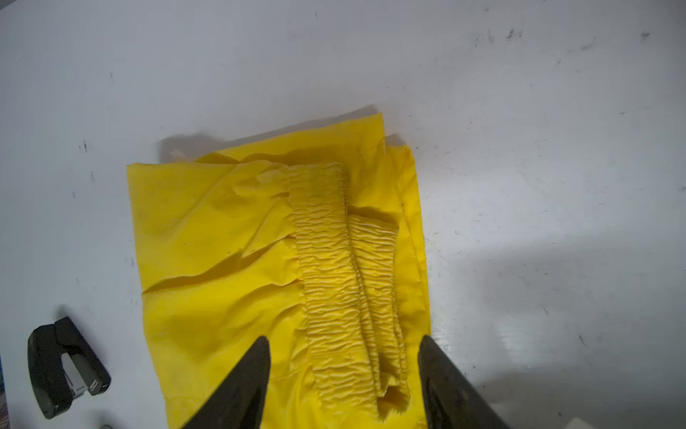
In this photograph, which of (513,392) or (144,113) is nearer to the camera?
(513,392)

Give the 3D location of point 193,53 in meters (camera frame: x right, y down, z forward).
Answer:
(-0.163, -0.160, 0.265)

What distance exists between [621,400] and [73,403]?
59.5 cm

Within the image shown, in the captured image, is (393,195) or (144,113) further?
(144,113)

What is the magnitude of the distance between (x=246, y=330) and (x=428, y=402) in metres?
0.160

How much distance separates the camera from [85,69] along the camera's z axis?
0.304 m

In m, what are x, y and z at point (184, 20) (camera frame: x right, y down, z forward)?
(-0.175, -0.196, 0.268)

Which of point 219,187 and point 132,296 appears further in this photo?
point 132,296

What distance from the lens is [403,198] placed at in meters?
0.204

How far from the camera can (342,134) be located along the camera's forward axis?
203 millimetres

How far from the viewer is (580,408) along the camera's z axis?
0.614 feet

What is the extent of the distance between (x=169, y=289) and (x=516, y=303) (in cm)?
30.2

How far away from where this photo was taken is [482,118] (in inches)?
7.81

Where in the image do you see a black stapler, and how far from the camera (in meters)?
[67,367], 0.289 meters

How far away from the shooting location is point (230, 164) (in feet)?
0.692

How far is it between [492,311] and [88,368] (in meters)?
0.466

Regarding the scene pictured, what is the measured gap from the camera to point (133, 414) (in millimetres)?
297

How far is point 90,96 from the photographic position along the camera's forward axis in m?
0.303
